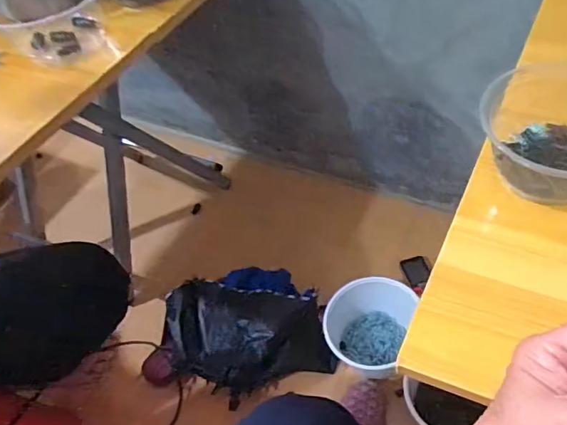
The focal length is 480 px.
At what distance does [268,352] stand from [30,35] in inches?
21.39

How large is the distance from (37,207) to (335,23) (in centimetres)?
76.7

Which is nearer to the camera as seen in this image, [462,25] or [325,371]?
[462,25]

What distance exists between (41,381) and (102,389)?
4.55 inches

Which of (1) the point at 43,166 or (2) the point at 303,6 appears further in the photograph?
(1) the point at 43,166

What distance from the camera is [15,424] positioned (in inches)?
31.70

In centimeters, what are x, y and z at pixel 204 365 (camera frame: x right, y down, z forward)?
(-13.1, 26.6, 83.6)

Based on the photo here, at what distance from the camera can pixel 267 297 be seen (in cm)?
81.4

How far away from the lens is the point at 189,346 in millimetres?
838

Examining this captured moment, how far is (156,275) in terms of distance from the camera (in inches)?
43.52

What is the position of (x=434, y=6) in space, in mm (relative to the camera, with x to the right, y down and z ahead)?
(231, -308, 736)

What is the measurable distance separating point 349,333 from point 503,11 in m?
0.570

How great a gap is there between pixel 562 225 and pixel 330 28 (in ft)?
2.048

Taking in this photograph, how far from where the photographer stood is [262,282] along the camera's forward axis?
85.3 cm

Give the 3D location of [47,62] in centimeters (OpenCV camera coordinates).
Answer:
(-28.8, -18.3, 69.2)

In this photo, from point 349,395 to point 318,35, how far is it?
638 millimetres

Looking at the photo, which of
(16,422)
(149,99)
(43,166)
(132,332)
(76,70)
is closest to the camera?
(76,70)

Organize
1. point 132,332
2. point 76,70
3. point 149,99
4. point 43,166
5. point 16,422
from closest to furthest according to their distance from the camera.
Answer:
point 76,70
point 16,422
point 132,332
point 43,166
point 149,99

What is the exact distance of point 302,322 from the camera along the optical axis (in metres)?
0.817

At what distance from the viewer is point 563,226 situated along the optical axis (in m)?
0.366

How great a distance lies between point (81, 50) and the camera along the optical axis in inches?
26.36

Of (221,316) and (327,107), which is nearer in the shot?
(221,316)

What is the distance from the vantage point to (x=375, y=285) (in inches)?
33.81
